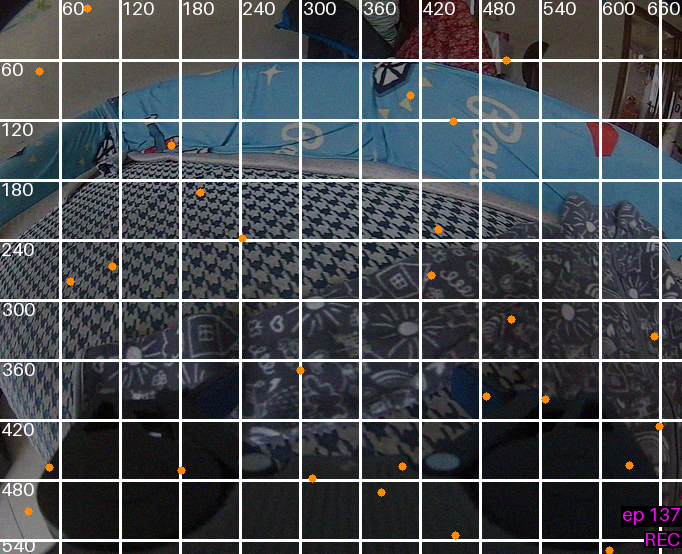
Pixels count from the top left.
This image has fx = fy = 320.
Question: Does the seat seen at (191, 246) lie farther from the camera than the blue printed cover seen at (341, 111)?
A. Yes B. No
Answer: B

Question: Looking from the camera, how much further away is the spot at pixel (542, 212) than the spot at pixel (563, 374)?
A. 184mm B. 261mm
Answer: A

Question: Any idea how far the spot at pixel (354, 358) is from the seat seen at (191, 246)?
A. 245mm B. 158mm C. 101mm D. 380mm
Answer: A

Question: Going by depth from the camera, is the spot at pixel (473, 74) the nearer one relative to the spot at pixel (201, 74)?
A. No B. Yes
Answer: B

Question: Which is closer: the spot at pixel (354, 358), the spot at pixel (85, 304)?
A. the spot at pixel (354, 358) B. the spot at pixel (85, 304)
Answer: A

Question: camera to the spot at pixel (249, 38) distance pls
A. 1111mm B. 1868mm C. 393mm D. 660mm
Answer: A

